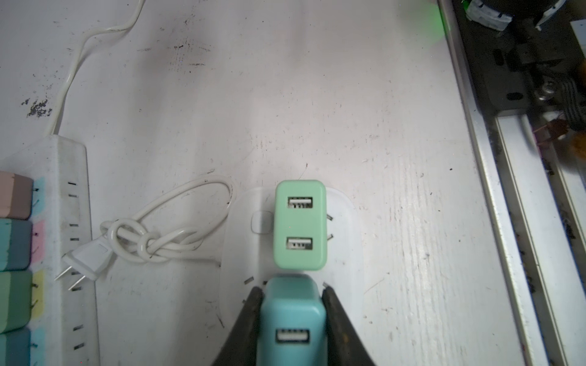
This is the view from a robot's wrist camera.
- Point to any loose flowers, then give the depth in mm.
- I don't see any loose flowers in this image.
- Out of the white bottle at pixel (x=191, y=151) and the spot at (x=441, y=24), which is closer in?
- I don't see the white bottle anywhere in the frame.
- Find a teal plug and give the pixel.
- (x=291, y=316)
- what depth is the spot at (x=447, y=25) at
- 194 mm
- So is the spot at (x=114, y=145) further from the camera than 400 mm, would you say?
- no
